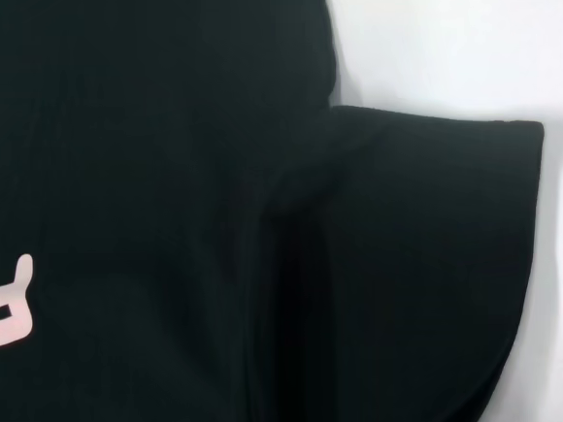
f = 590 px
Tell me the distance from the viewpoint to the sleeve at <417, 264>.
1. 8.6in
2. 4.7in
1

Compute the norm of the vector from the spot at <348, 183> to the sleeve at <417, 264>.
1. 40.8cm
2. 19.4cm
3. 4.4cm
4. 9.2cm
3

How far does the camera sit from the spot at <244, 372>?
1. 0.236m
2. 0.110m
1

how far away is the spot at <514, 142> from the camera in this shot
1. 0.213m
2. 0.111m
1

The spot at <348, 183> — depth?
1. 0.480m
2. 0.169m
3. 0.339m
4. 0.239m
4

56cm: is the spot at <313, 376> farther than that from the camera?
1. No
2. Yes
1

